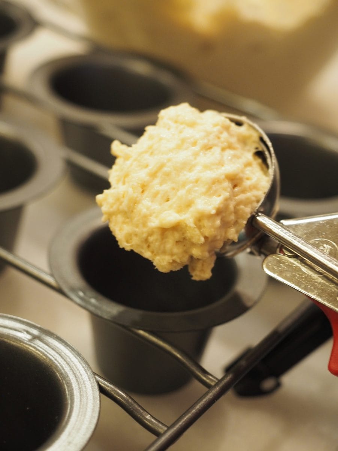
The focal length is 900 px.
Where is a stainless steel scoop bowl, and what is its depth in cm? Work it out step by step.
Pixel: (268, 197)
Edges: (248, 247), (264, 132)
Apparent size = √((264 − 248)² + (247 − 132)²) = 116 px
Physical size ≈ 4.0 cm
Depth = focal length × physical size / apparent size = 900 × 4.0 / 116 = 31.0 cm
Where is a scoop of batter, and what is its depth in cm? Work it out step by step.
Pixel: (184, 188)
Edges: (129, 249), (242, 124)
Apparent size = √((242 − 129)² + (249 − 124)²) = 169 px
Physical size ≈ 5.6 cm
Depth = focal length × physical size / apparent size = 900 × 5.6 / 169 = 29.8 cm
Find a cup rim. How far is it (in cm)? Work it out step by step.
Pixel: (139, 317)
Edges: (50, 263), (248, 308)
Apparent size = √((248 − 50)² + (308 − 263)²) = 203 px
Physical size ≈ 7.3 cm
Depth = focal length × physical size / apparent size = 900 × 7.3 / 203 = 32.4 cm
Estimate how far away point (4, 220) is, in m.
0.372
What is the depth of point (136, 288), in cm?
37.0
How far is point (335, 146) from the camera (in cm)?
44.3
